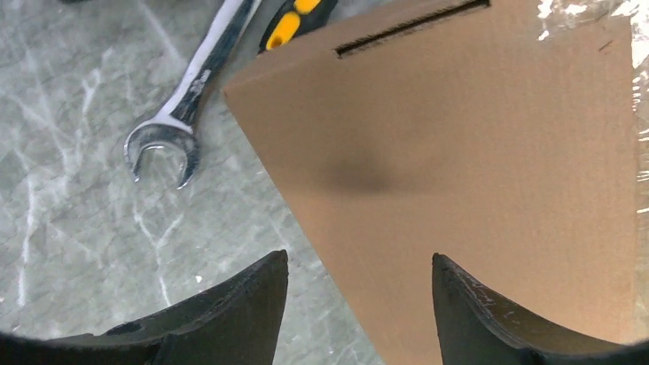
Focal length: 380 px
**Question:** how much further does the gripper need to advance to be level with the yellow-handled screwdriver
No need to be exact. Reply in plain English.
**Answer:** The fingertips would draw level with the yellow-handled screwdriver after a forward move of 7 inches.

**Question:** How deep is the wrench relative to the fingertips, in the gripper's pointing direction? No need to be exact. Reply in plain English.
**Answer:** The forward offset of the wrench from the gripper's fingertips along the tool axis is 4 inches.

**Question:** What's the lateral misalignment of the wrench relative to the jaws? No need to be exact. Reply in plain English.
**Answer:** Centering the tool tip on the wrench calls for a sideways translation of 5 inches left.

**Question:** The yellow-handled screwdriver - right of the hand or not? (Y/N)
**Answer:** N

